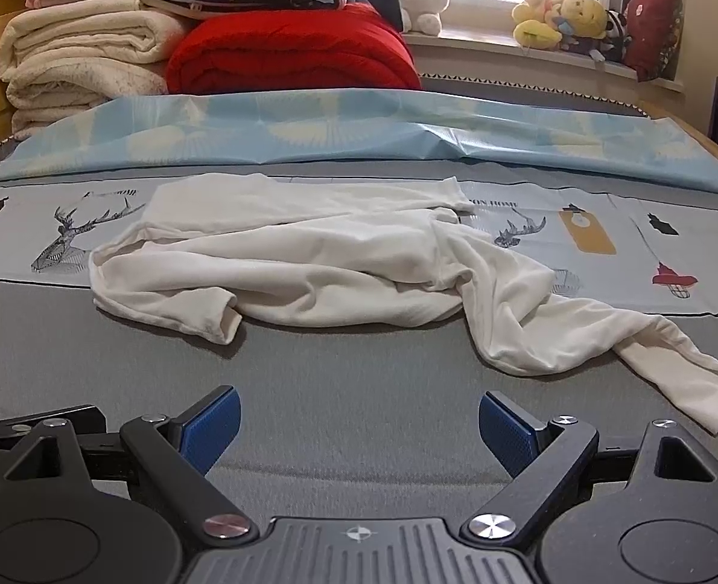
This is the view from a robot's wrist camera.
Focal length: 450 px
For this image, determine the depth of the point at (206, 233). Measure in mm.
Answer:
It's roughly 561 mm from the lens.
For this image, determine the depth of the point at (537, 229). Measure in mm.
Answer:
It's roughly 585 mm from the lens.
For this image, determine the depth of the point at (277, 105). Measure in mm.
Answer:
It's roughly 877 mm from the lens.
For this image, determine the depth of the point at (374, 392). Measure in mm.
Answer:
It's roughly 367 mm from the lens.
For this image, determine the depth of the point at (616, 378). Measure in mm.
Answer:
It's roughly 369 mm from the lens.
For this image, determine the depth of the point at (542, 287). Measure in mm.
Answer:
It's roughly 437 mm from the lens.
